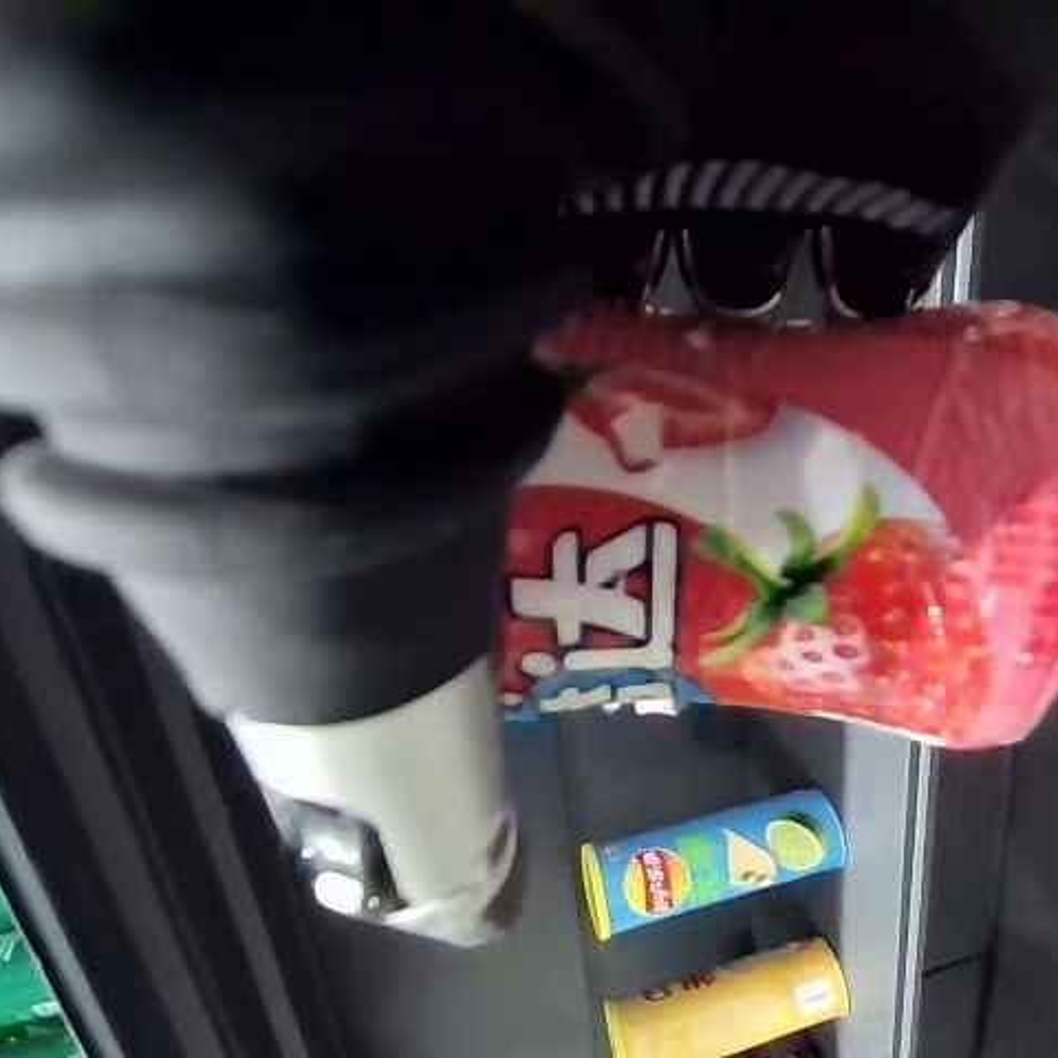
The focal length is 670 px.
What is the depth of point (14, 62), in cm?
3.7
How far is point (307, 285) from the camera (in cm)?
4.5
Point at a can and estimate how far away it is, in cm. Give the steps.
Position in the image: (655, 876)
Opposite edges: (587, 894), (837, 816)
Apparent size = sqrt((837 - 587)**2 + (894 - 816)**2) = 262 px
Physical size ~ 19.7 cm
Depth = focal length * physical size / apparent size = 670 * 19.7 / 262 = 50.4 cm
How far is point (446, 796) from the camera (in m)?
0.07
